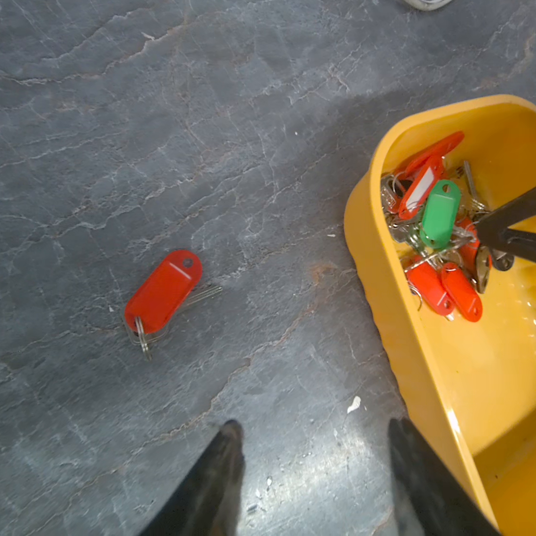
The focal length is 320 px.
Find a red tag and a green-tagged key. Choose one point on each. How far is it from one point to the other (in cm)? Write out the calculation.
Red tag: at (160, 296), depth ≈ 17.9 cm
Green-tagged key: at (442, 204), depth ≈ 23.8 cm
Gap in the image plane ≈ 18.8 cm
Depth gap = 23.8 − 17.9 = 5.9 cm
Distance = √(gap in the image plane² + depth gap²) = √(18.8² + 5.9²) = 19.7 cm
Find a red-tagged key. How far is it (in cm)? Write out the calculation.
Pixel: (455, 282)
Opposite edges: (445, 264), (478, 320)
Span in pixels = √((478 − 445)² + (320 − 264)²) = 65 px
Physical span ≈ 4.9 cm
Distance from the camera = focal length × physical span ÷ span in pixels = 320 × 4.9 ÷ 65 = 24.1 cm
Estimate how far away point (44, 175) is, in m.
0.175
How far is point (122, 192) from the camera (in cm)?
18.6
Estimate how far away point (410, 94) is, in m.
0.270
